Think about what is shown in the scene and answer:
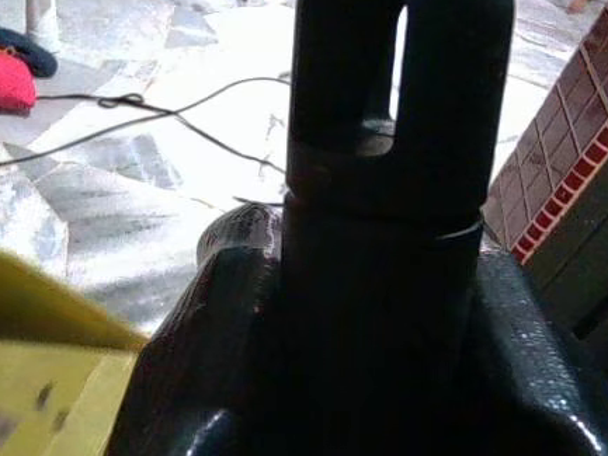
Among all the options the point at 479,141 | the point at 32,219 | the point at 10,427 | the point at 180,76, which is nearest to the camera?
the point at 479,141

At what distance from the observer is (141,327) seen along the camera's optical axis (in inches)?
36.27

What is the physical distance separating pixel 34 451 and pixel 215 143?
31.09 inches

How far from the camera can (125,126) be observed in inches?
48.57

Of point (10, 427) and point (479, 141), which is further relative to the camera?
point (10, 427)

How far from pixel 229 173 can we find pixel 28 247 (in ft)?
1.357

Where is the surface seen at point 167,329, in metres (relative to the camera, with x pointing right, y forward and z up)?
(-0.016, 0.070, -0.012)

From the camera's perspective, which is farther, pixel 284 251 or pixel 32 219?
pixel 32 219

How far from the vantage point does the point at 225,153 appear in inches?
48.93

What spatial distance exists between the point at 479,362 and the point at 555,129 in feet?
2.183

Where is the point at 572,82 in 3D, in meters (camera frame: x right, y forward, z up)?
(0.308, 0.646, 0.168)

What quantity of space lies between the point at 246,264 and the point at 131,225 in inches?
40.65

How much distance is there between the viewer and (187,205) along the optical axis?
111.6 cm

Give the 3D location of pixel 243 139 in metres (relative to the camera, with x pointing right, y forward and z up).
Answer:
(-0.137, 1.289, 0.201)

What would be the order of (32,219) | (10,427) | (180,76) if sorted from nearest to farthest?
(10,427) → (32,219) → (180,76)

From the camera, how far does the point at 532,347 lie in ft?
0.198

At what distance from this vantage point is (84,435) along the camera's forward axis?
0.606 meters

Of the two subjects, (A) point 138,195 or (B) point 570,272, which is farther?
(A) point 138,195

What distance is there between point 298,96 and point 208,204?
3.559 feet

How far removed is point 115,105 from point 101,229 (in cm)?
37.2

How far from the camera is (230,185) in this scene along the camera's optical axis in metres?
1.179

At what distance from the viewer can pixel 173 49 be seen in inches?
58.01

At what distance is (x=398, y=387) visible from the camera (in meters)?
0.061
